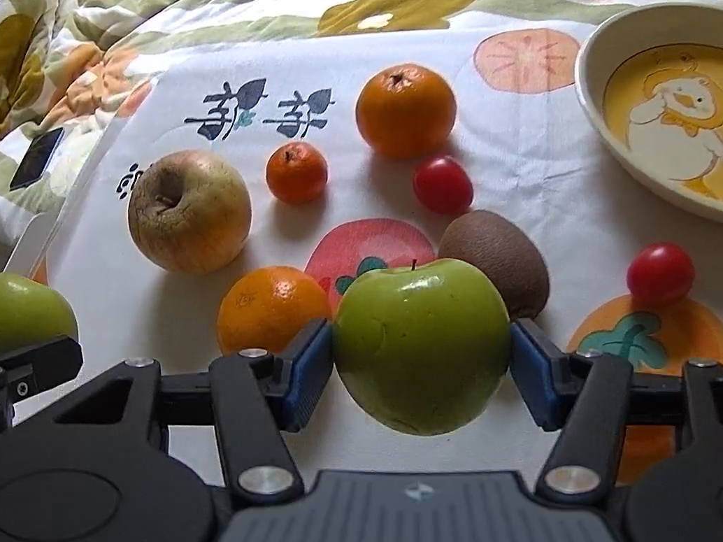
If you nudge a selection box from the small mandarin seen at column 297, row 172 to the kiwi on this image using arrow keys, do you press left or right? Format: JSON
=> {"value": "right"}
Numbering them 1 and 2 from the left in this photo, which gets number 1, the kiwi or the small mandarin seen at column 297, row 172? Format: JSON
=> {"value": "the small mandarin"}
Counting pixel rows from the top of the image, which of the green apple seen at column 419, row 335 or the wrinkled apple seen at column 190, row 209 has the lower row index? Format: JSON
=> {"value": "the wrinkled apple"}
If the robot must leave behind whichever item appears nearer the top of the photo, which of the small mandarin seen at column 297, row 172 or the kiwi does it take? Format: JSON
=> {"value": "the kiwi"}
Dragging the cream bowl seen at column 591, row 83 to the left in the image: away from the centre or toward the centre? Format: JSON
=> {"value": "toward the centre"}
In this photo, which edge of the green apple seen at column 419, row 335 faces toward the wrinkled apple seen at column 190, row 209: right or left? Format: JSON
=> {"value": "left"}
